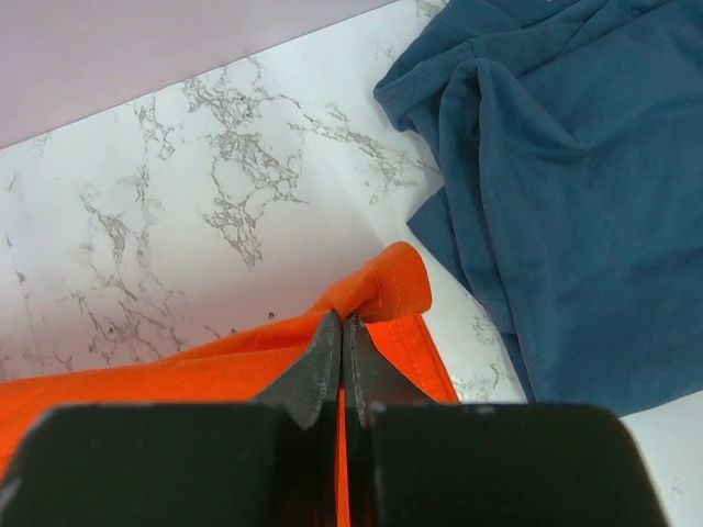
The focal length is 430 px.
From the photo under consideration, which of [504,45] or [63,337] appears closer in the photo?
[504,45]

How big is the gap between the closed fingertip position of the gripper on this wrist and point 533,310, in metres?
0.133

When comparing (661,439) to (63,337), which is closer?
(661,439)

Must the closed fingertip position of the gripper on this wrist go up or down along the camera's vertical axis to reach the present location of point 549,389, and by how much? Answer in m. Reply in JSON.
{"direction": "down", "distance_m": 0.047}

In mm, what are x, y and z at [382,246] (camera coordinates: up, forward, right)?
(11, 273, 21)

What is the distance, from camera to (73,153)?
290mm

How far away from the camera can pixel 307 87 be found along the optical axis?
28.7 centimetres

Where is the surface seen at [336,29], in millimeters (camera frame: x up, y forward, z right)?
(161, 291, -9)

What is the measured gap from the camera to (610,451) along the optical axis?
0.032 meters

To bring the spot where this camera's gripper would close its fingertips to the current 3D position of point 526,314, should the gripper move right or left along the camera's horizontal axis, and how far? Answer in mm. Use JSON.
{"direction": "right", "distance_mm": 99}

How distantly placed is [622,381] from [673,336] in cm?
3.9

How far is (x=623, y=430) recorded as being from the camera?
0.033 metres

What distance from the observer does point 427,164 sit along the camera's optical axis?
27.7 centimetres

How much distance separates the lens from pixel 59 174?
0.288m

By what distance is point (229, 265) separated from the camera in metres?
0.276

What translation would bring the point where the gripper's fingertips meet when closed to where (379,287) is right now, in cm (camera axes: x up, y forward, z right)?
(1.2, 1.2, 1.3)

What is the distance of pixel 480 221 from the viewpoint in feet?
0.790

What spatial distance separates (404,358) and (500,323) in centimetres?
5.9

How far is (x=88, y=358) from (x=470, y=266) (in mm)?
247

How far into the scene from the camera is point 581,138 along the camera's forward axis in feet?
0.793

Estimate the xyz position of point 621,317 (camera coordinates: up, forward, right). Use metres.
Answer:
(-0.030, 0.241, 0.154)

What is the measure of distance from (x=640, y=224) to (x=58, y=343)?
368 mm

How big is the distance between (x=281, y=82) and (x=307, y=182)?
7.2 centimetres

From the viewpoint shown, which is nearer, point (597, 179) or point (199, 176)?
point (597, 179)

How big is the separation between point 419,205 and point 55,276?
243 millimetres
